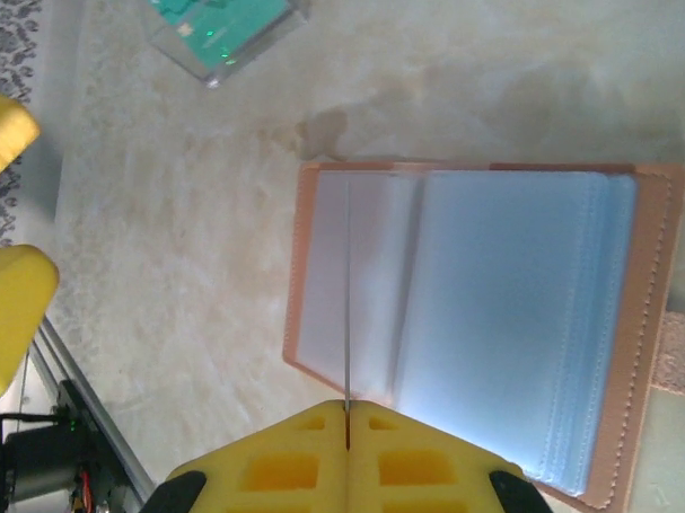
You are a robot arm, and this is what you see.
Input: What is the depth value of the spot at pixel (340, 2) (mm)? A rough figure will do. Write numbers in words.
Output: Two hundred twenty-five millimetres
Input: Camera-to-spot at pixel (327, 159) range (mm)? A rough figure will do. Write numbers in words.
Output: Two hundred twenty-five millimetres
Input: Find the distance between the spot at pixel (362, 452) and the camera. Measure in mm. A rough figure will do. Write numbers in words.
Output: Sixty-nine millimetres
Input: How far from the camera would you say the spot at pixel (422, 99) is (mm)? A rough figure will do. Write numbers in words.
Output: One hundred eighty-six millimetres
